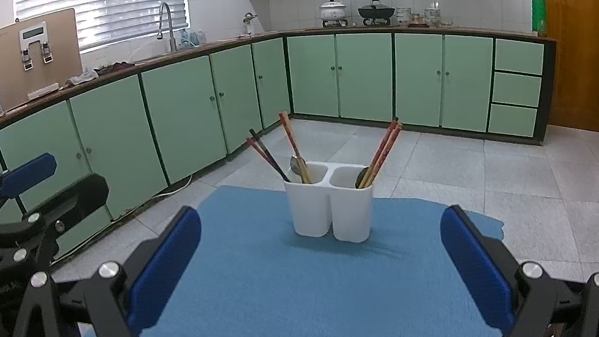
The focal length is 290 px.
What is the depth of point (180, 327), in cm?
31.5
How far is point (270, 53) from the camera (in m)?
2.257
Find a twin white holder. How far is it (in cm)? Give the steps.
Location: (333, 200)
Edges: (288, 198), (372, 204)
Size in the image = √((372 − 288)² + (204 − 198)²) = 84 px
Actual size ≈ 14.2 cm
Depth = focal length × actual size / size in the image = 290 × 14.2 / 84 = 49.0 cm
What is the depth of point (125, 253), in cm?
107.0
